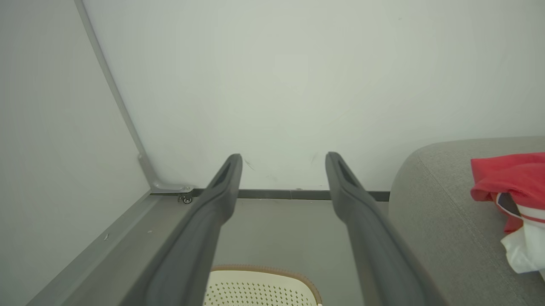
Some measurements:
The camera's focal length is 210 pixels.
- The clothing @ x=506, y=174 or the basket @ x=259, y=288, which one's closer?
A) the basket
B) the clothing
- B
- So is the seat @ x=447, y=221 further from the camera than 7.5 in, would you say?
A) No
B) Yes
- B
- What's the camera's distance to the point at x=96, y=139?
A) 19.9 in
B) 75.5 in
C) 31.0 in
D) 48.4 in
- C
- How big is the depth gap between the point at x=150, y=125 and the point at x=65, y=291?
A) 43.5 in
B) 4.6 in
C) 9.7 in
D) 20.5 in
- C
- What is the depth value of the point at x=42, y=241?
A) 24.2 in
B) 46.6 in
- A
